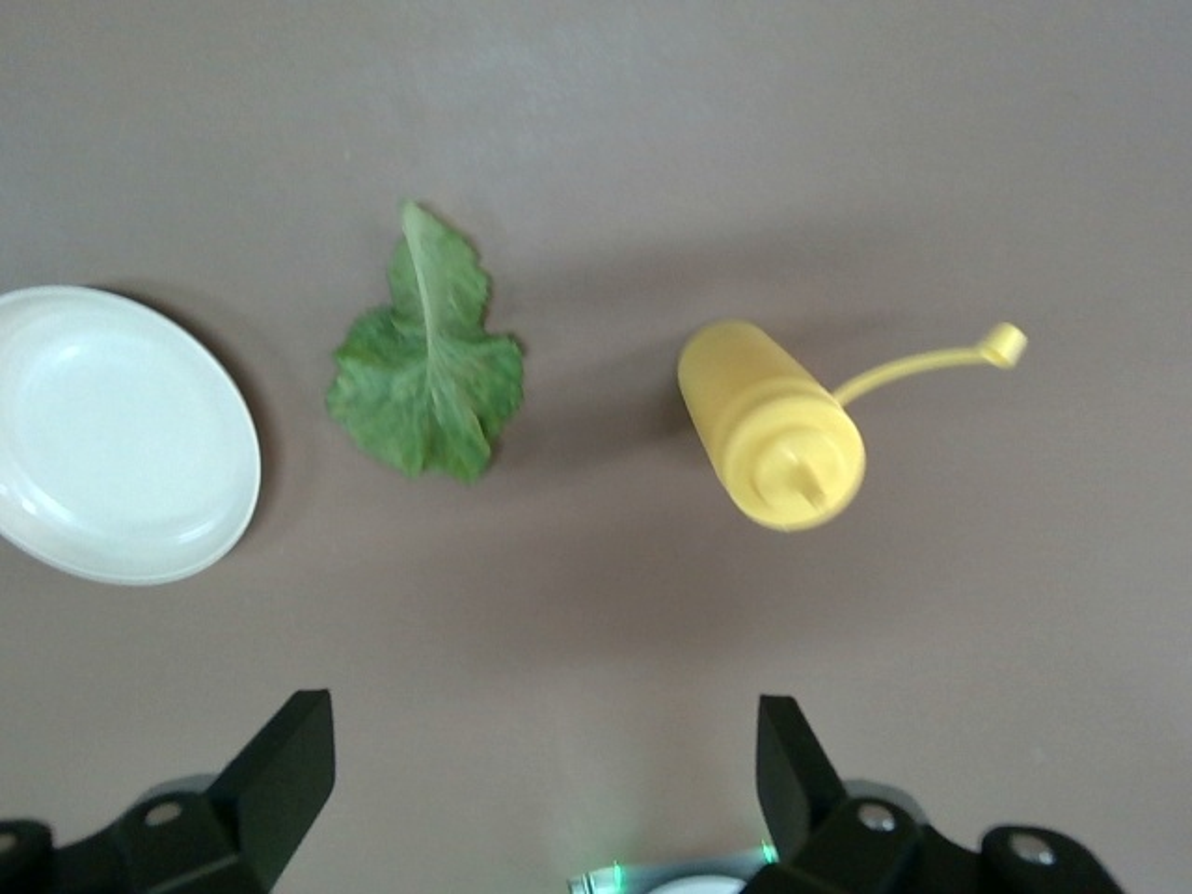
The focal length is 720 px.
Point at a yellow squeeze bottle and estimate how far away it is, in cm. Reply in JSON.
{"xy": [768, 425], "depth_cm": 30.7}
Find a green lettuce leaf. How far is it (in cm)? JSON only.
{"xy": [431, 364], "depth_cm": 44.1}
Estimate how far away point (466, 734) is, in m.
0.57
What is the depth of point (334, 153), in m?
0.41
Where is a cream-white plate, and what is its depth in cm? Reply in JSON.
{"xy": [112, 434], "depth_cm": 46.9}
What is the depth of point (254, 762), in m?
0.12
